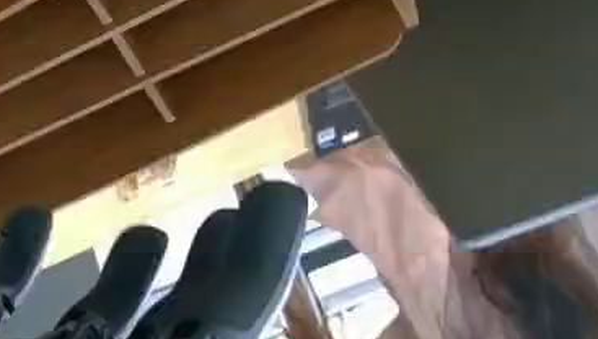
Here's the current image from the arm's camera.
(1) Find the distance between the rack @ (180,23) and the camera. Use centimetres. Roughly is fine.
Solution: 27 cm
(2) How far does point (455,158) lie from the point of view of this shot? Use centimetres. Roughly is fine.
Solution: 31 cm
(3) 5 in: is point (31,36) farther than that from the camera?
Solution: Yes
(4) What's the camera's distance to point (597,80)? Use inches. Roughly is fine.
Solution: 13 in
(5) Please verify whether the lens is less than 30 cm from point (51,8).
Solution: Yes
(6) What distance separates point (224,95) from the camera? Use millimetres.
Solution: 288 mm
